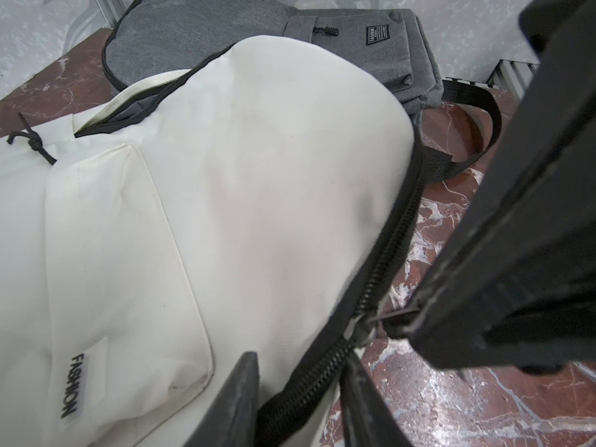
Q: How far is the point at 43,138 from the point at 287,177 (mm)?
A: Somewhere around 268 millimeters.
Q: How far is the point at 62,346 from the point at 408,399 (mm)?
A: Somewhere around 222 millimeters.
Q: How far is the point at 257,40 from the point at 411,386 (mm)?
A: Somewhere around 280 millimeters.
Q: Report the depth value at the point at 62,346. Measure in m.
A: 0.142 meters from the camera.
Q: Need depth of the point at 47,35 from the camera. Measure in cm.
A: That's 40.7 centimeters.
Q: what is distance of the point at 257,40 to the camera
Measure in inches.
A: 8.1 inches or so.
